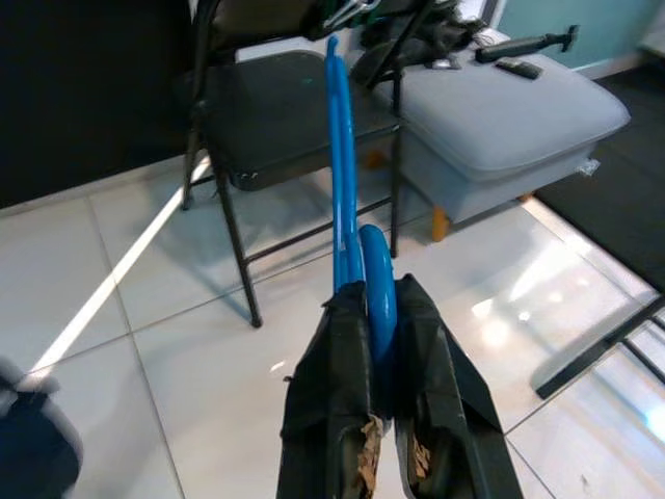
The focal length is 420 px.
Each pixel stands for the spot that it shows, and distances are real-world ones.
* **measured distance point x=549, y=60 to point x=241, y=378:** 110.7cm
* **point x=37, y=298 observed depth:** 92.8cm
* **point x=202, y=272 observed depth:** 100.9cm
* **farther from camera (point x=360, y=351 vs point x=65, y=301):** Point x=65, y=301
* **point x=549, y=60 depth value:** 111.8cm
